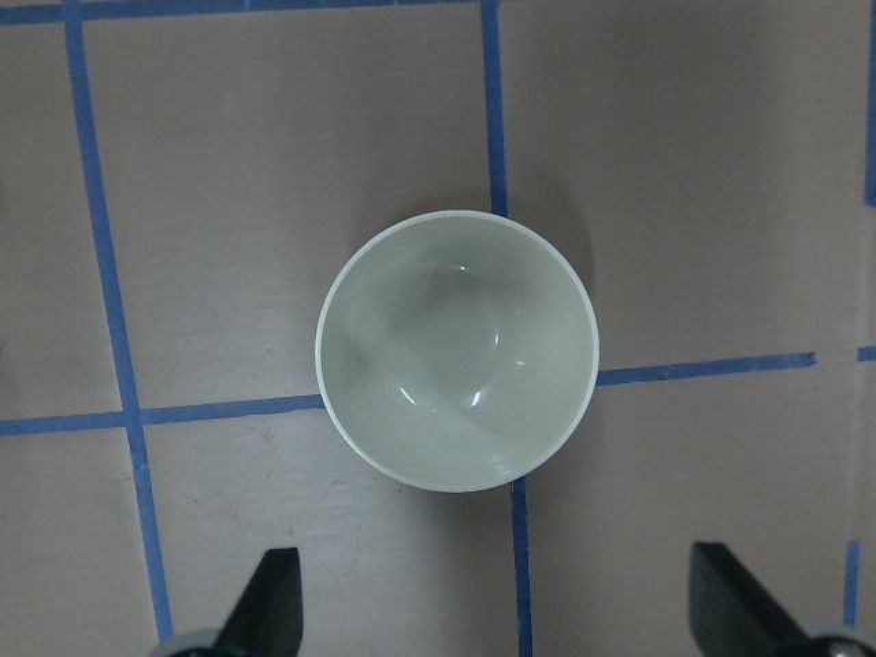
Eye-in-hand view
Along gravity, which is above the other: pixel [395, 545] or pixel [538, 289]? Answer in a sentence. The one that's higher is pixel [538, 289].
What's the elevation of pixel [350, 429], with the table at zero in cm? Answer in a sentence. Measured up from the table, pixel [350, 429] is at 6.4 cm.
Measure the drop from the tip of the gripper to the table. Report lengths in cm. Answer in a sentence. The fingertips are 24.9 cm off the table.
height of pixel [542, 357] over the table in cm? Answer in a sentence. Measured up from the table, pixel [542, 357] is at 2.7 cm.
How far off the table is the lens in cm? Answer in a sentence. The camera is 39.6 cm above the table.
